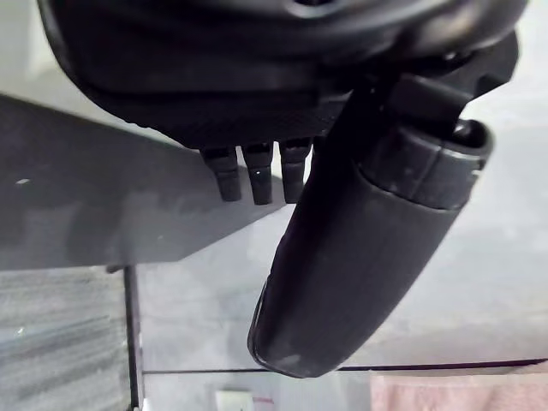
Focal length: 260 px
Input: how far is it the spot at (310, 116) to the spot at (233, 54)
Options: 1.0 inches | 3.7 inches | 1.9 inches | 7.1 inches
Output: 1.0 inches
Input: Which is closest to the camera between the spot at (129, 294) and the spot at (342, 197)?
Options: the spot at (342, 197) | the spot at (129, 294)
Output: the spot at (342, 197)
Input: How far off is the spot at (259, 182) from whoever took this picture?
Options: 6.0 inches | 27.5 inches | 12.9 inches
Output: 6.0 inches
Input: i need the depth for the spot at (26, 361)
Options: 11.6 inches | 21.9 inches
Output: 21.9 inches
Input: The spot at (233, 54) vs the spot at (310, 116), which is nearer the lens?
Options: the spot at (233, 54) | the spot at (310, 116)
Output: the spot at (233, 54)
